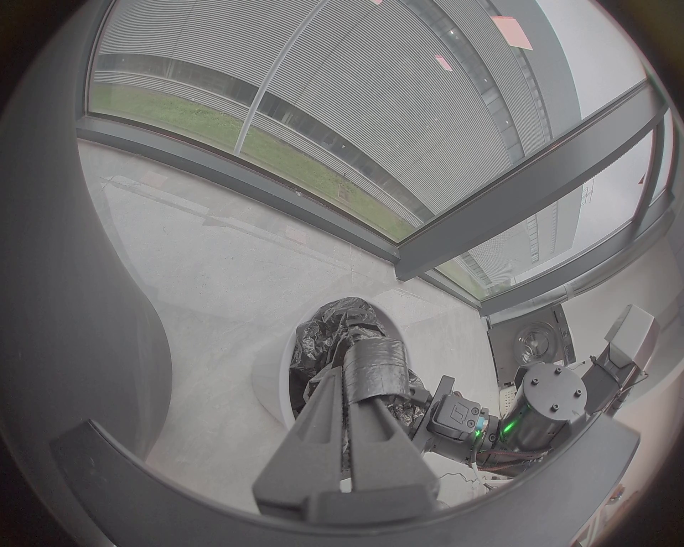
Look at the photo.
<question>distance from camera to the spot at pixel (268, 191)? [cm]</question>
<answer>It's 49.3 centimetres away.</answer>
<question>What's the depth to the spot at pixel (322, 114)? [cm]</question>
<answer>Approximately 36.0 centimetres.</answer>
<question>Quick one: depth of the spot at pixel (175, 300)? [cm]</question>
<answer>29.1 centimetres from the camera.</answer>
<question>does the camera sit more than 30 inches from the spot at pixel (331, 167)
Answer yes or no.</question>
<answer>No.</answer>
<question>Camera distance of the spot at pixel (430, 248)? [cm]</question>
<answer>About 66.8 centimetres from the camera.</answer>
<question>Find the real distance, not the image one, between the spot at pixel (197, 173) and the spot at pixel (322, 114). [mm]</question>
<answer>They're about 373 millimetres apart.</answer>
